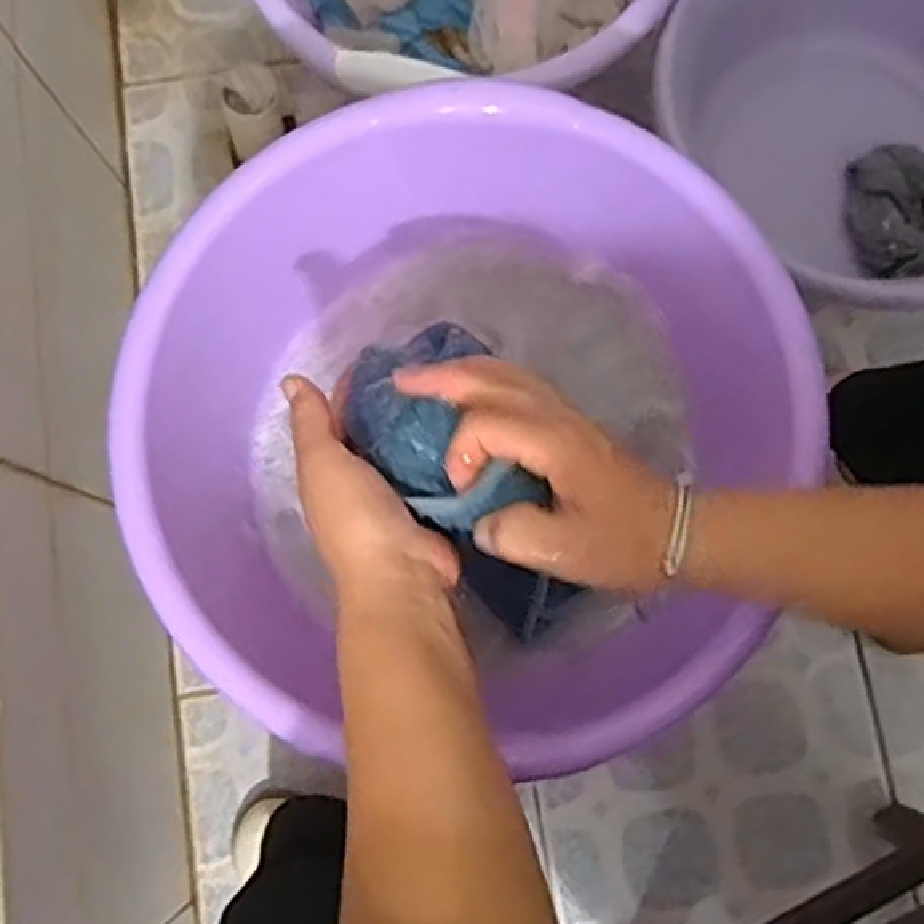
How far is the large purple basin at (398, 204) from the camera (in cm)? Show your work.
Endpoints: (106, 430), (829, 430)
True size ≈ 42.3 cm
Size in pixels = 829 − 106 = 723 px
Focal length ≈ 980 px
Distance = focal length × true size ÷ size in pixels = 980 × 42.3 ÷ 723 = 57.3 cm
